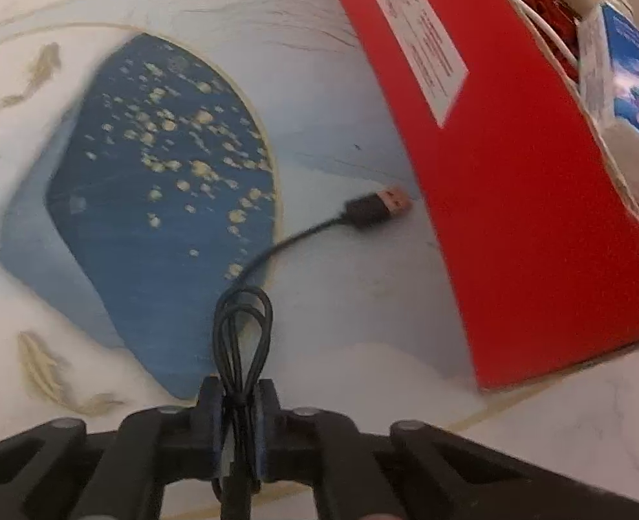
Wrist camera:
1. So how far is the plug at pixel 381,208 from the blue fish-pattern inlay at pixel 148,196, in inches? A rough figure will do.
~4in.
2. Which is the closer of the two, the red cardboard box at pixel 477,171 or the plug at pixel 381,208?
The red cardboard box.
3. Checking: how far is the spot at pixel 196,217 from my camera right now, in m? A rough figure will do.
~0.19m.
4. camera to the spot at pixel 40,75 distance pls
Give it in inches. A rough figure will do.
~8in.
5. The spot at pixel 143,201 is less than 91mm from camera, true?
No.
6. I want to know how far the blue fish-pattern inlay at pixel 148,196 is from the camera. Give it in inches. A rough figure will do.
~7in.
